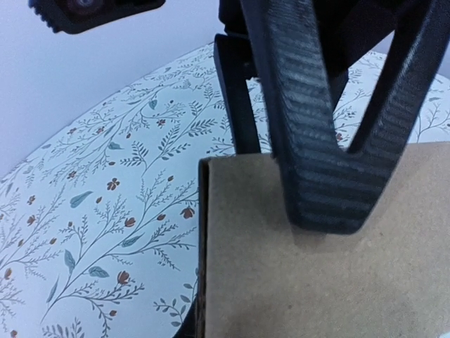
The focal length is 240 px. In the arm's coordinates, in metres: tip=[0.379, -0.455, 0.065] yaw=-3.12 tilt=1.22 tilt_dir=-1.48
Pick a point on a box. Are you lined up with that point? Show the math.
Box: at (275, 279)
Going straight down, the gripper lands at: (223, 289)
Error right in the image ≈ 0.020 m
Error up in the image ≈ -0.012 m (measured in the arm's xy plane; from this camera angle, the point appears above the landing spot)
Image right, in the arm's axes = (cos(yaw), sin(yaw)) = (cos(-3.12), sin(-3.12)) = (-1.000, -0.022)
Image up, in the arm's axes = (-sin(yaw), cos(yaw)) = (0.022, -1.000)
Move = error right × image right + error up × image up = 0.020 × (-1.000, -0.022) + (-0.012) × (0.022, -1.000) = (-0.020, 0.012) m
Goal = tip + move = (0.379, -0.455) + (-0.020, 0.012) = (0.359, -0.443) m
Length of the move = √((-0.020)² + 0.012²) = 0.023 m
Lined up (within 0.02 m)? 0.023 ≥ 0.02, so no
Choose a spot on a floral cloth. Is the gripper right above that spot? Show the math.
Floral cloth: at (99, 207)
Going straight down, the gripper lands at: (223, 289)
Error right in the image ≈ -0.140 m
Error up in the image ≈ 0.097 m
Image right, in the arm's axes = (cos(yaw), sin(yaw)) = (cos(-3.12), sin(-3.12)) = (-1.000, -0.022)
Image up, in the arm's axes = (-sin(yaw), cos(yaw)) = (0.022, -1.000)
Move = error right × image right + error up × image up = -0.140 × (-1.000, -0.022) + 0.097 × (0.022, -1.000) = (0.142, -0.094) m
Goal = tip + move = (0.379, -0.455) + (0.142, -0.094) = (0.521, -0.549) m
Length of the move = √(0.142² + (-0.094)²) = 0.170 m
Lined up (within 0.02 m)? 0.170 ≥ 0.02, so no
